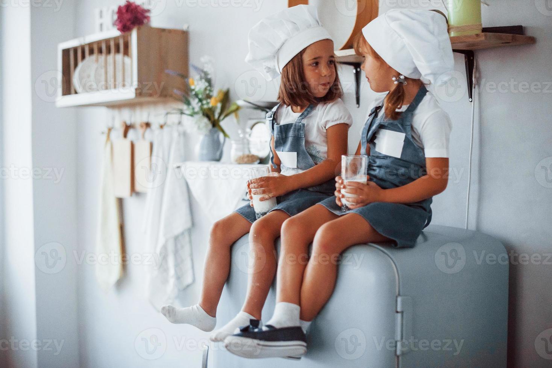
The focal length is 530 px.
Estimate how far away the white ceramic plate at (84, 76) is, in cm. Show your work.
Endpoints: (87, 56), (87, 92)
Physical size ≈ 15.3 cm
Apparent size = 92 − 56 = 36 px
Distance from the camera = focal length × physical size / apparent size = 530 × 15.3 / 36 = 225.2 cm
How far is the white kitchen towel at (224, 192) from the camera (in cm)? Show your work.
Endpoints: (180, 166), (259, 166)
Physical size ≈ 26.5 cm
Apparent size = 259 − 180 = 79 px
Distance from the camera = focal length × physical size / apparent size = 530 × 26.5 / 79 = 177.8 cm
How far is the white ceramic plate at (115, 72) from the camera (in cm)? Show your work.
Endpoints: (93, 72), (131, 72)
Physical size ≈ 16.1 cm
Apparent size = 131 − 93 = 38 px
Distance from the camera = focal length × physical size / apparent size = 530 × 16.1 / 38 = 224.6 cm
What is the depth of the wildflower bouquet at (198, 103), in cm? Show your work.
Endpoints: (206, 60), (206, 129)
Physical size ≈ 24.8 cm
Apparent size = 129 − 60 = 69 px
Distance from the camera = focal length × physical size / apparent size = 530 × 24.8 / 69 = 190.5 cm
